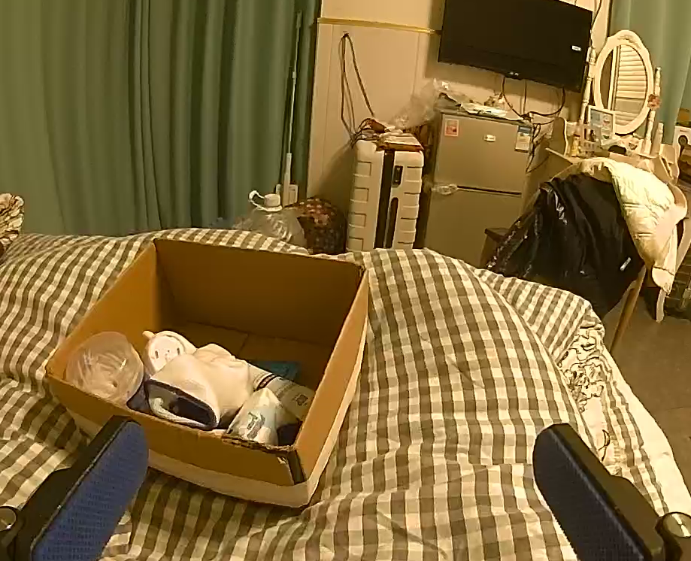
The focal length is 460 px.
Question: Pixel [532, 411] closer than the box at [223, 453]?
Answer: No

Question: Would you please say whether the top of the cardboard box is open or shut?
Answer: It is open.

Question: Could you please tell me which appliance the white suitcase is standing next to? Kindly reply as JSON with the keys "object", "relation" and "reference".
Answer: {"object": "white suitcase", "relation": "next to", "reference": "fridge"}

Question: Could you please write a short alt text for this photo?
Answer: A bedroom seen from above a checked bed, with assorted items in a cardboard box and furniture in the background.

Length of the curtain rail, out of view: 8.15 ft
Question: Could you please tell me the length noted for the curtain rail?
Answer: The curtain rail's noted length is 8.15 ft.

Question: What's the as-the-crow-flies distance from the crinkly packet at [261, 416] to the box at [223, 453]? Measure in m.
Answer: 0.06

